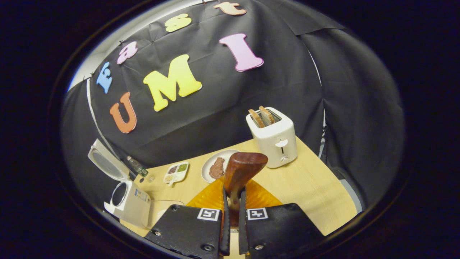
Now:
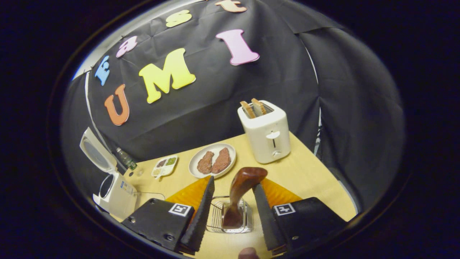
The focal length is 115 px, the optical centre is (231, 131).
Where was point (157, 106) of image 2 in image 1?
[165, 113]
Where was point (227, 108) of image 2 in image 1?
[235, 114]
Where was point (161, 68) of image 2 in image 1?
[166, 75]
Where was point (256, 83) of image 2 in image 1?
[262, 89]
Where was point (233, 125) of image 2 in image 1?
[240, 130]
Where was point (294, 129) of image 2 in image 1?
[300, 132]
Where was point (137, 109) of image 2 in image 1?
[144, 117]
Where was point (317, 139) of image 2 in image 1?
[322, 139]
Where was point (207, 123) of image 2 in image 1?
[216, 129]
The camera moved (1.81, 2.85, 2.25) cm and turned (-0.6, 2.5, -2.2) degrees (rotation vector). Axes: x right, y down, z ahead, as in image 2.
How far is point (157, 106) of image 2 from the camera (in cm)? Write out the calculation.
Match in image 1: (165, 113)
Lens distortion: too large to triangulate
Depth ≈ 59.8 cm
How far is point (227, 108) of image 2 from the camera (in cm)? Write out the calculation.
Match in image 1: (235, 114)
Lens distortion: small
With the camera's turn undone = (235, 114) rotated by (0.6, -2.5, 2.2) degrees = (231, 113)
Shift in y = 113 - 108 = 5 px, too small to triangulate
Depth ≈ 64.3 cm
